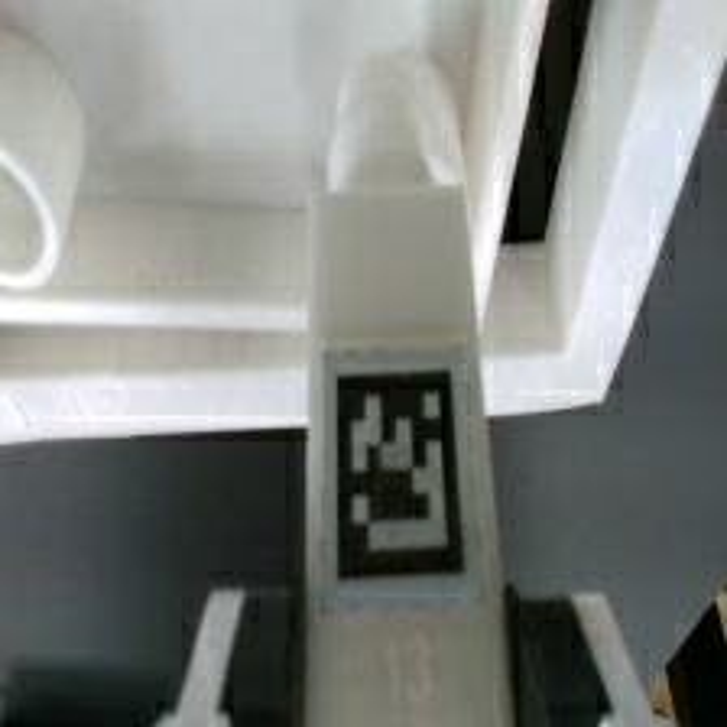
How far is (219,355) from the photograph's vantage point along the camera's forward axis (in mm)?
172

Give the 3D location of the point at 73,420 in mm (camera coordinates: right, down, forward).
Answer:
(-104, 12, 181)

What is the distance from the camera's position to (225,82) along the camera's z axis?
15.1cm

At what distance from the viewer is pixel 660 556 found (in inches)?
12.27

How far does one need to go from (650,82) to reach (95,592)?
32.4cm

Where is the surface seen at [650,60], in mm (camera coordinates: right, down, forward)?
(67, -40, 123)

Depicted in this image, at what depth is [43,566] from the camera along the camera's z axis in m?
0.297

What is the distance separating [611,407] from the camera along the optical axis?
0.786ft

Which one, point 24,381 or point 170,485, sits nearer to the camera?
point 24,381

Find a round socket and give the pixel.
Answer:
(34, 202)

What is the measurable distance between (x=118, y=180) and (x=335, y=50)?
0.075 meters

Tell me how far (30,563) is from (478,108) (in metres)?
0.290

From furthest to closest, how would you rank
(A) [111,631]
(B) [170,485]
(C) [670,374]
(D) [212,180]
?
(A) [111,631], (B) [170,485], (C) [670,374], (D) [212,180]

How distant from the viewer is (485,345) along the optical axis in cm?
17.4

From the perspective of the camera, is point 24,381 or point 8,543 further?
point 8,543

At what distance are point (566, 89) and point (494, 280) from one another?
4.2cm

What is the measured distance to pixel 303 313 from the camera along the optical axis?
159 millimetres

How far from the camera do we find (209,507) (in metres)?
0.272
